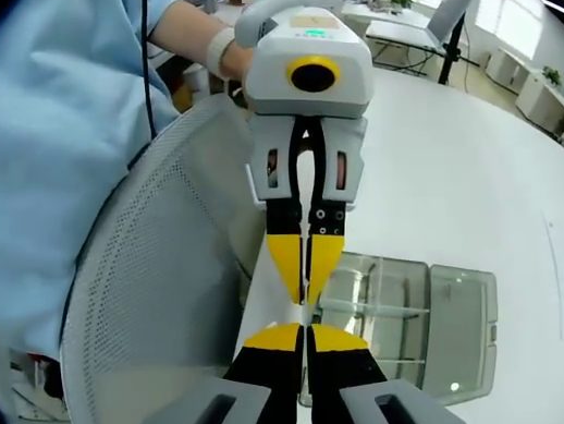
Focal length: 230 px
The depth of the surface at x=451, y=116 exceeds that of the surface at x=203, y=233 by fifteen centimetres.
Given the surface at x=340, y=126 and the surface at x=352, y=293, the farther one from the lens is the surface at x=352, y=293.
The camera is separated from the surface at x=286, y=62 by ten centimetres.
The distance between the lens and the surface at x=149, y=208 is twenty-one centimetres.
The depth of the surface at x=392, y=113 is forty-two centimetres.
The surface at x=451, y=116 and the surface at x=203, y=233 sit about sixty centimetres from each other.
